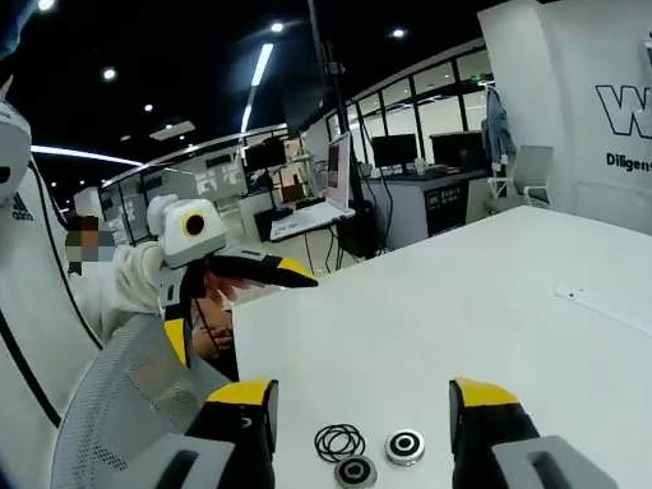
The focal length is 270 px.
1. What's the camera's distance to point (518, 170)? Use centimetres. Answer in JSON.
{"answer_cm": 187}
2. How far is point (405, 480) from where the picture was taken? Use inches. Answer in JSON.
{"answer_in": 7}
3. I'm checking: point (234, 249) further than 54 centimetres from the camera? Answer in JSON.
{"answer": false}
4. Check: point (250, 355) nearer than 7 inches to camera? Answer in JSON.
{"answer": false}
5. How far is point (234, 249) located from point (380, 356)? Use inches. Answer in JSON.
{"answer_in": 10}
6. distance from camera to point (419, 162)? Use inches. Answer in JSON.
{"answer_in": 93}
